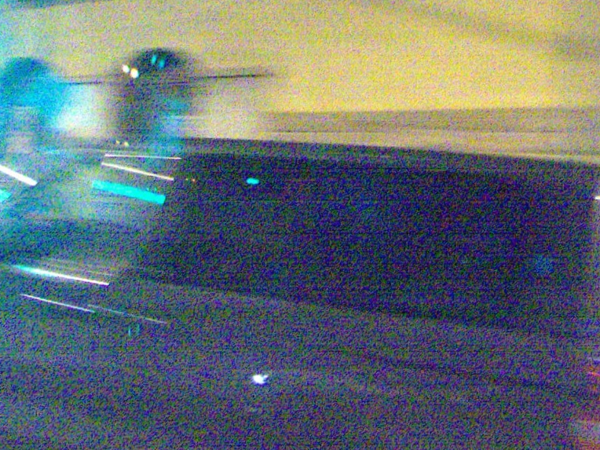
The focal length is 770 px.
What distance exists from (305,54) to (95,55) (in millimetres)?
3144

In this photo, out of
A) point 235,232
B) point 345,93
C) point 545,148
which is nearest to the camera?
point 235,232

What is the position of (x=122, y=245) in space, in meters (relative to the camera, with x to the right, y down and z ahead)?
(-0.75, 0.09, 3.53)

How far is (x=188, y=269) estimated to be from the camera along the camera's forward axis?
3266mm

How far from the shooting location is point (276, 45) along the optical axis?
8078 mm

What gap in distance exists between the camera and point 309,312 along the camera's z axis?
284 cm

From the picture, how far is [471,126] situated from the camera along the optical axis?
6.60 metres

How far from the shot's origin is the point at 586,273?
2404 mm

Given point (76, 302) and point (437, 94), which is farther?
point (437, 94)

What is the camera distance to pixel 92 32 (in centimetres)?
980

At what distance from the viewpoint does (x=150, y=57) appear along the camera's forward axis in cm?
948

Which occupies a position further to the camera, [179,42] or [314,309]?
[179,42]

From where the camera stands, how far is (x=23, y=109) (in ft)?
36.5

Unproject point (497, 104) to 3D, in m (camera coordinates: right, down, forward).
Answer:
(1.70, -1.00, 6.52)

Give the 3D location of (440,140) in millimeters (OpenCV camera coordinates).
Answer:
(1252, -723, 6777)

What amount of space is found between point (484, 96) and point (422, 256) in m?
4.21

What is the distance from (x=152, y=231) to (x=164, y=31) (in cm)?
608

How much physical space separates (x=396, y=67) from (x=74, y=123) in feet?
14.6

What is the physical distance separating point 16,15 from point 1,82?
920mm

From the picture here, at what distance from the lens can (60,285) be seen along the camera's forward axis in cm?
359

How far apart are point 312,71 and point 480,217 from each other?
549 cm

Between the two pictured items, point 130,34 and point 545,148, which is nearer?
point 545,148

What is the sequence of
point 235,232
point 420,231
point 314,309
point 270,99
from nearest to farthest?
point 420,231 < point 314,309 < point 235,232 < point 270,99
